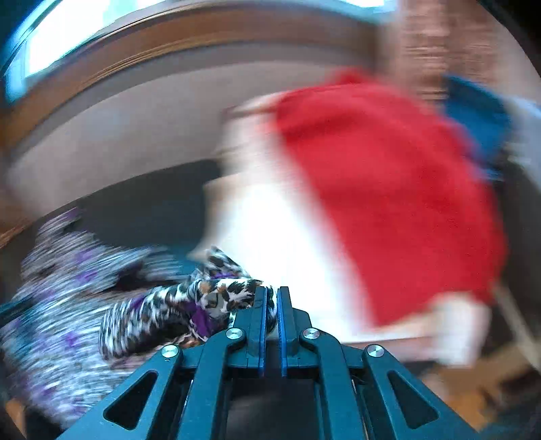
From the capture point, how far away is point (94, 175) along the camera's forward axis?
0.455 meters

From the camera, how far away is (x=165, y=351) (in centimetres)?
6.1

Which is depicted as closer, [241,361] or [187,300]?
[241,361]

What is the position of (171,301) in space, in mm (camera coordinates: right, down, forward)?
(-72, 50, 137)

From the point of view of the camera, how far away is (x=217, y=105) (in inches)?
16.90

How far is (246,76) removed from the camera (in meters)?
0.391

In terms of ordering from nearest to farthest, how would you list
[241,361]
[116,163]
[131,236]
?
[241,361]
[131,236]
[116,163]

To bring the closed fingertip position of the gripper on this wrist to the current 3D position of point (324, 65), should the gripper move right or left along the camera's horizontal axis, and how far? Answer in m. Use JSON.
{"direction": "right", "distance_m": 0.140}

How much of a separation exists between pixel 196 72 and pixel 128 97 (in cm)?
18.4

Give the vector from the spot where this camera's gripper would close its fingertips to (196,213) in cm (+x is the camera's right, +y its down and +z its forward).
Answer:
(-13.4, -7.4, 24.2)

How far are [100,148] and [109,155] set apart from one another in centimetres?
3.9

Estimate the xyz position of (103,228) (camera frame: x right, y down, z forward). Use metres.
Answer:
(-0.364, -0.011, 0.355)

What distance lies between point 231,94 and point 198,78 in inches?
3.60

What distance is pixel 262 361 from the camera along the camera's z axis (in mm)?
65

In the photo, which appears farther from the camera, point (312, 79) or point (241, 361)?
point (312, 79)

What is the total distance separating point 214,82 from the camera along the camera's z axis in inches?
15.24

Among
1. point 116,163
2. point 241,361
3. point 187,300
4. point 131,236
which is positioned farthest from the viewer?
point 116,163

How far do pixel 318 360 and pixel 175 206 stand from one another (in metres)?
0.402

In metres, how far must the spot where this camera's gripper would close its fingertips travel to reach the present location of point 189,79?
0.501

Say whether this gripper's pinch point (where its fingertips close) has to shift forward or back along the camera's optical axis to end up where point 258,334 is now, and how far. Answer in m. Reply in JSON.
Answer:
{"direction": "back", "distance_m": 0.053}

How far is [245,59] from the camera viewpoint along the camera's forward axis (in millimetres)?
358

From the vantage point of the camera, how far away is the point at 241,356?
67 mm

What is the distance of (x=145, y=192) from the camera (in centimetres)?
44.6

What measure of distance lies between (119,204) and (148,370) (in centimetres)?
50.8

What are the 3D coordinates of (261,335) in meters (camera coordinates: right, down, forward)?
(-0.003, 0.041, 0.077)

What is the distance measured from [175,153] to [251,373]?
561 millimetres

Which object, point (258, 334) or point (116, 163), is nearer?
point (258, 334)
